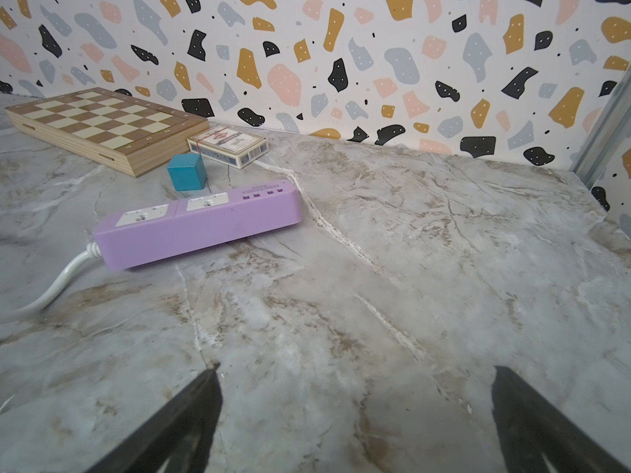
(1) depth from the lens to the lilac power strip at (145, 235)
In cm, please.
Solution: Approx. 21.8 centimeters.
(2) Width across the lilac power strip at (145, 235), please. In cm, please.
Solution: Approx. 4.3 centimeters.
